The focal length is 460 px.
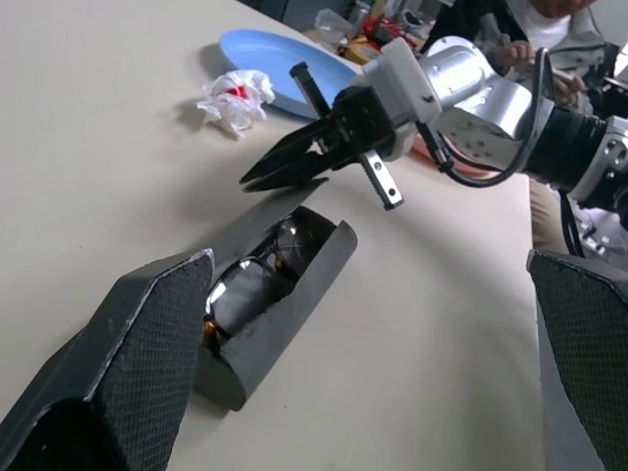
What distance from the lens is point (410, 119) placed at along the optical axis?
0.303 meters

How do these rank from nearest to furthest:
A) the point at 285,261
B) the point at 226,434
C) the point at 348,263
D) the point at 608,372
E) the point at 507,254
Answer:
the point at 608,372
the point at 226,434
the point at 285,261
the point at 348,263
the point at 507,254

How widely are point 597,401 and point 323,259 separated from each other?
20.7 cm

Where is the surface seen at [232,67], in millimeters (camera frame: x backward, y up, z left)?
(-482, 178, 86)

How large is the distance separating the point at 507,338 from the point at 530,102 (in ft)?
0.586

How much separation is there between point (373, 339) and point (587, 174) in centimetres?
21.0

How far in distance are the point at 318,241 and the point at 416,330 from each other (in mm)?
92

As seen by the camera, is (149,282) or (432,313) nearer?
(149,282)

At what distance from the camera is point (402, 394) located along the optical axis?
266 millimetres

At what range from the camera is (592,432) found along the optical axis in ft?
0.251

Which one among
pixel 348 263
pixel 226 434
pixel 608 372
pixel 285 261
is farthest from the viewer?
pixel 348 263

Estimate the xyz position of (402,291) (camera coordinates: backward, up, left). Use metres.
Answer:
(-0.337, -0.042, -0.065)

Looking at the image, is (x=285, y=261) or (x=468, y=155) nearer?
(x=285, y=261)

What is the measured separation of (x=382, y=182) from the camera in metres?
0.302

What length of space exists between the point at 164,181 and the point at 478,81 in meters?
0.238

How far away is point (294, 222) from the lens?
301mm

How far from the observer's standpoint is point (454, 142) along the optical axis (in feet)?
1.219

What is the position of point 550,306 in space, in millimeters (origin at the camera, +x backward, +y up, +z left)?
(-93, -15, -49)

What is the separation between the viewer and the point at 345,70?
0.621m

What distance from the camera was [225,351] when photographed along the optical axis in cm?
19.7

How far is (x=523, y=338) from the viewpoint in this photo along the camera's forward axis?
347mm

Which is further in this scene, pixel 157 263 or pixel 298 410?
pixel 298 410
